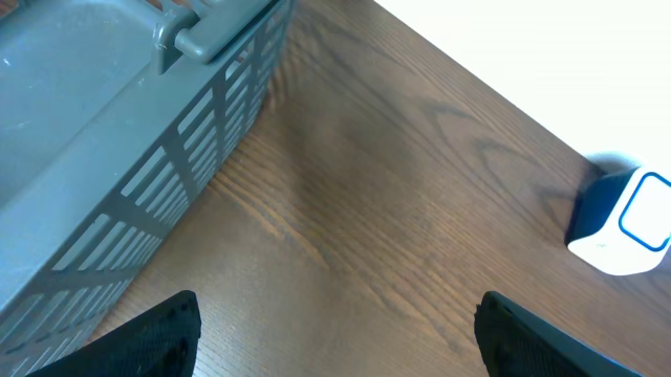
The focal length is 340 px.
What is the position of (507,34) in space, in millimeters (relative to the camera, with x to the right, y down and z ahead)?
(217, -197, 429)

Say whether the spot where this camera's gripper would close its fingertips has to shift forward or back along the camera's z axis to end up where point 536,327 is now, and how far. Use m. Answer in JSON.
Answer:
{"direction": "back", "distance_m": 0.025}

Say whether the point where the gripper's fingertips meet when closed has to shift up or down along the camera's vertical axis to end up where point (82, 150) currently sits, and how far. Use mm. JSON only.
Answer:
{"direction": "up", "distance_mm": 44}

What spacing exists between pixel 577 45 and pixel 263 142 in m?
0.384

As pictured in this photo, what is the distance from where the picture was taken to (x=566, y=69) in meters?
0.425

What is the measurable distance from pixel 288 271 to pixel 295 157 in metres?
0.128

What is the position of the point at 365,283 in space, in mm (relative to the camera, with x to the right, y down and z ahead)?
(31, 105, 377)

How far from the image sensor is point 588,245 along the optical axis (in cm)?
43.7

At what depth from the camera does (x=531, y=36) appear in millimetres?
417

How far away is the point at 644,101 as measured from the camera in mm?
408

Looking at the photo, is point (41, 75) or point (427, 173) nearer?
point (41, 75)

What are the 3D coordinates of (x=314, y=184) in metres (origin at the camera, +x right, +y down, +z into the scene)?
(-0.027, -0.004, 0.391)

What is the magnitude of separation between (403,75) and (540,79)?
18.3 cm

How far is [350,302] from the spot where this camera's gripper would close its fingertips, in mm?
287

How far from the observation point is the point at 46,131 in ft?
1.012

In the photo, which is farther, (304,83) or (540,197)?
(540,197)

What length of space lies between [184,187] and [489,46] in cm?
42.8

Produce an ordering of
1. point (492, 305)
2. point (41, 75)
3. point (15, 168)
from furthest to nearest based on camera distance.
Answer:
point (41, 75) → point (15, 168) → point (492, 305)

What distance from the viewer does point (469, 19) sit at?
44.0 cm

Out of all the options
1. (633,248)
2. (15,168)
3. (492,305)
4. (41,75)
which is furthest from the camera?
(633,248)

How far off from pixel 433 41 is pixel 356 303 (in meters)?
0.381

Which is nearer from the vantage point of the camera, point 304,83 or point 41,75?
point 41,75

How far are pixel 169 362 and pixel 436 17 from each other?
1.645ft

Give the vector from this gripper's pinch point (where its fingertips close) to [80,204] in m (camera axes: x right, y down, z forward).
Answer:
(-0.067, -0.029, -0.006)

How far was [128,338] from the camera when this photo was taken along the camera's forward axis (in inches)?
2.60

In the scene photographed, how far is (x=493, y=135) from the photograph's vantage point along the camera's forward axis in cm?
48.0

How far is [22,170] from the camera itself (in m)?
0.296
